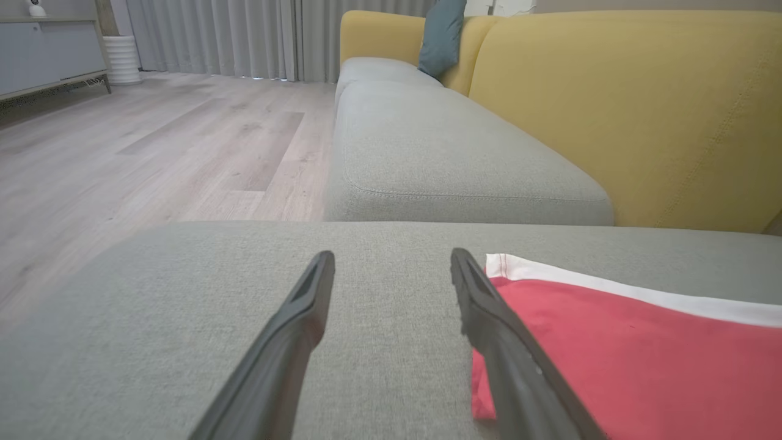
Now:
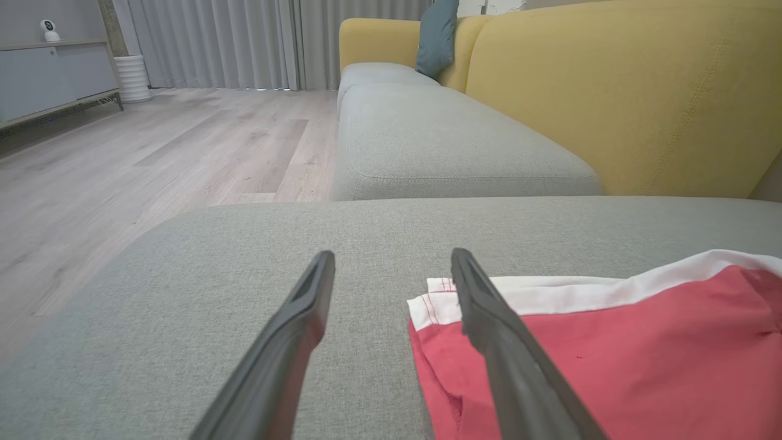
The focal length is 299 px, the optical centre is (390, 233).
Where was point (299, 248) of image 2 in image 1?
[277, 294]
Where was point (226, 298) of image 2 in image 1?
[178, 371]
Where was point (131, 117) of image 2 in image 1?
[119, 101]
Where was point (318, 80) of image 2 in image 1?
[317, 72]
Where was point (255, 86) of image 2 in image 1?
[251, 74]
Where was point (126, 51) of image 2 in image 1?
[116, 31]
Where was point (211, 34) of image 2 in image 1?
[207, 18]
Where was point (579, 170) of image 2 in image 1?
[592, 192]
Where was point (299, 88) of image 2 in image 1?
[297, 79]
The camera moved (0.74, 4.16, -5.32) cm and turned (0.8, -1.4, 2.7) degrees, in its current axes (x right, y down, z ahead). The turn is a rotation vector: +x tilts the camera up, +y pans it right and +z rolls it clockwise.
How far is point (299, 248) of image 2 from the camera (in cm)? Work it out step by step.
Match in image 1: (277, 294)
Lens distortion: small
Corrected for the turn = (277, 294) rotated by (-0.8, 1.4, -2.7) degrees = (288, 303)
Parallax in y = 303 − 248 = 55 px
Pixels from centre = 303 − 233 = 70 px
Depth = (focal length × move down − pixels from centre × move ahead) / parallax = (299 × 4.16 − 70 × (-5.32)) / 55 = (1243.84 − (-372.4)) / 55 = 1616.24 / 55 = 29.4 cm
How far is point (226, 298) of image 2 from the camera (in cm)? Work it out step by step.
Match in image 1: (178, 371)
Lens distortion: small
Corrected for the turn = (178, 371) rotated by (-0.8, 1.4, -2.7) degrees = (194, 383)
Parallax in y = 383 − 298 = 85 px
Pixels from centre = 383 − 233 = 150 px
Depth = (focal length × move down − pixels from centre × move ahead) / parallax = (299 × 4.16 − 150 × (-5.32)) / 85 = (1243.84 − (-798)) / 85 = 2041.84 / 85 = 24.0 cm
